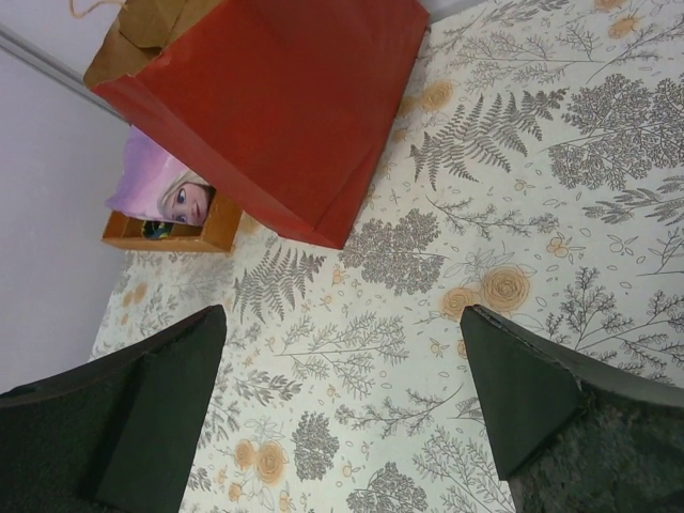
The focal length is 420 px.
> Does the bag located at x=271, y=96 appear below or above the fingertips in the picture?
above
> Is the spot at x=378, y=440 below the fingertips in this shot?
yes
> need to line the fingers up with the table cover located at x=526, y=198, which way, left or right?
right
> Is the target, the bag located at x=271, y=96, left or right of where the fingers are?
left
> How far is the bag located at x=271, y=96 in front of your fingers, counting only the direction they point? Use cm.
24.0 cm
